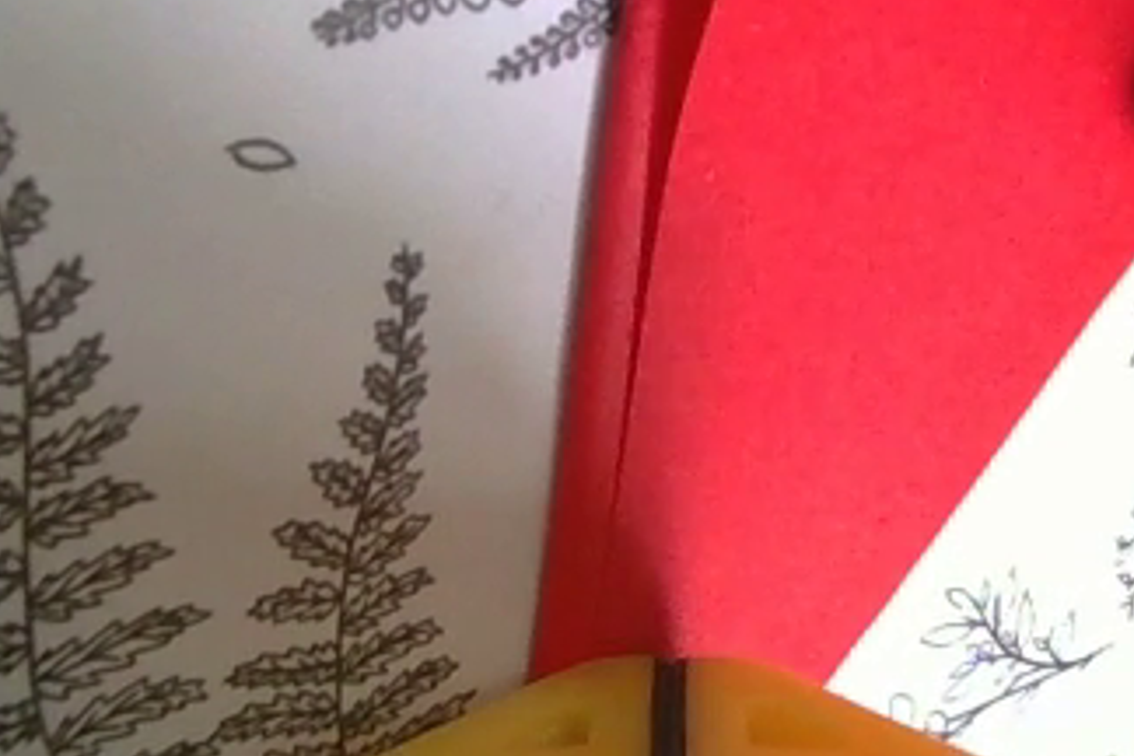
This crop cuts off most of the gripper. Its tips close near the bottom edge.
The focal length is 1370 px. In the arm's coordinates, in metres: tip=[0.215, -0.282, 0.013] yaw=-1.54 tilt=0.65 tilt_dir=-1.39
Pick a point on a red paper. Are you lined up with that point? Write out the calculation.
Red paper: at (848, 250)
Going straight down, the gripper lands at: (649, 711)
Error right in the image ≈ 0.016 m
Error up in the image ≈ 0.032 m
Image right, in the arm's axes = (cos(yaw), sin(yaw)) = (cos(-1.54), sin(-1.54)) = (0.031, -1.000)
Image up, in the arm's axes = (-sin(yaw), cos(yaw)) = (1.000, 0.031)
Move = error right * image right + error up * image up = 0.016 * (0.031, -1.000) + 0.032 * (1.000, 0.031) = (0.032, -0.015) m
Goal = tip + move = (0.215, -0.282) + (0.032, -0.015) = (0.247, -0.297) m
Distance to move = sqrt(0.032^2 + (-0.015)^2) = 0.035 m
Lined up (within 0.02 m)? 0.035 >= 0.02, so no
